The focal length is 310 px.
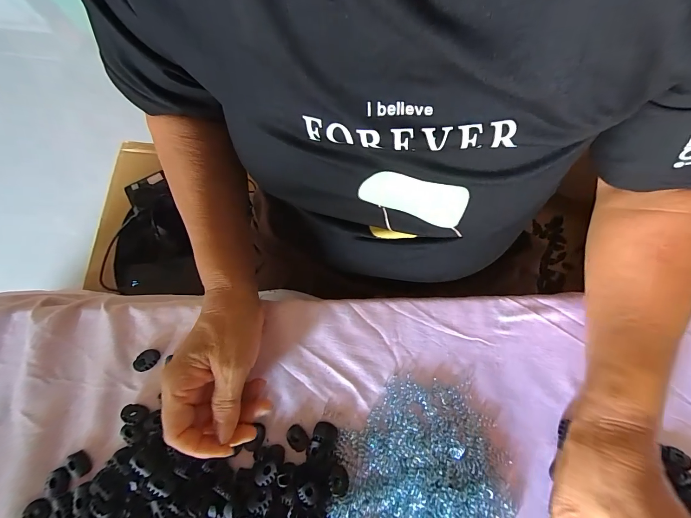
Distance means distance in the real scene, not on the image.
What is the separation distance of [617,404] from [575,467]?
2.13 inches

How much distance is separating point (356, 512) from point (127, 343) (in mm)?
264

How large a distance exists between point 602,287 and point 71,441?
492 millimetres

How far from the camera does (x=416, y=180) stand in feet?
0.725

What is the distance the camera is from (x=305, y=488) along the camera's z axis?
262 mm

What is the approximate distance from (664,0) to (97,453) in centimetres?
47.9

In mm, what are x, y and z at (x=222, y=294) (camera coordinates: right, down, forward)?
(-102, 30, 259)

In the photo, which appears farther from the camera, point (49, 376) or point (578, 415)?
point (49, 376)

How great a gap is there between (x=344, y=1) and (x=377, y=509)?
359 mm

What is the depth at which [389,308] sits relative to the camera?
0.319 metres

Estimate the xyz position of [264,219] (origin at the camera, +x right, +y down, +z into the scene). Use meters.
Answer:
(-0.108, -0.053, 0.417)

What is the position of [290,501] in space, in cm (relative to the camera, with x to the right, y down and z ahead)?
(-4.6, 20.7, 26.5)

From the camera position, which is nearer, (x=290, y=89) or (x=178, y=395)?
(x=290, y=89)

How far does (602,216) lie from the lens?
0.283 meters

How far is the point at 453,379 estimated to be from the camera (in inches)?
11.87

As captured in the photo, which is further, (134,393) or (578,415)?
(134,393)

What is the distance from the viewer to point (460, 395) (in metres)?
0.298

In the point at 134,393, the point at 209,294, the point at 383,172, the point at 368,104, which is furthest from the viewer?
the point at 134,393

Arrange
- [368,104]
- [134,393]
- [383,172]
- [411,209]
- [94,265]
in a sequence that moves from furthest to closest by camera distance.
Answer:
[94,265], [134,393], [411,209], [383,172], [368,104]

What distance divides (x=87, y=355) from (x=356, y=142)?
321 mm

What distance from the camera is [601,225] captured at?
0.922 feet

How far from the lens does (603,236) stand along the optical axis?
0.275 meters

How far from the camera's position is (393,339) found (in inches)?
12.29
